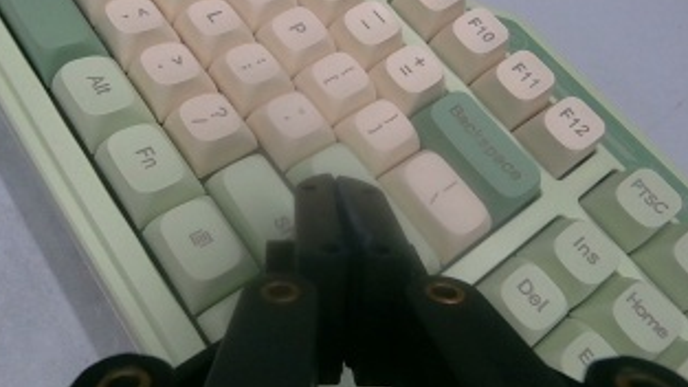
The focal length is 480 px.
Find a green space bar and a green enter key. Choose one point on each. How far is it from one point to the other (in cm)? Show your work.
Green space bar: pixel (56, 36), depth ≈ 12.0 cm
Green enter key: pixel (460, 133), depth ≈ 12.5 cm
Gap across the image ≈ 10.6 cm
Depth gap = 12.5 − 12.0 = 0.5 cm
Distance = √(gap across the image² + depth gap²) = √(10.6² + 0.5²) = 10.6 cm
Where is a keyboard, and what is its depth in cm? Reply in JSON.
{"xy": [207, 71], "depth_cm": 12.9}
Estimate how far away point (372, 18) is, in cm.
13.8
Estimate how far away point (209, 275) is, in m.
0.100
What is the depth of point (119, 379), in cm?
6.0
